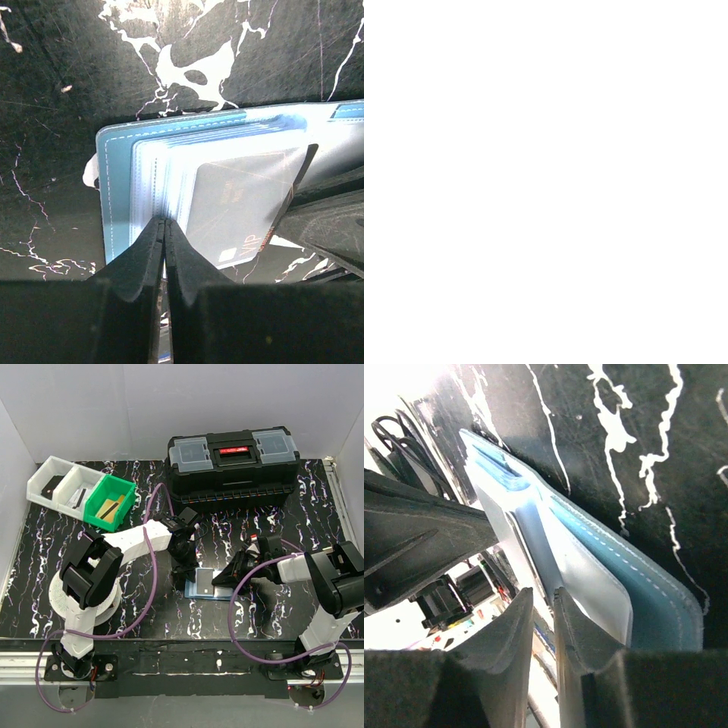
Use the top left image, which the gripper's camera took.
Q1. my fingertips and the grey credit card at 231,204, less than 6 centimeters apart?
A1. Yep

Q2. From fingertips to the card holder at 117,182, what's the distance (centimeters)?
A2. Approx. 3.2 centimeters

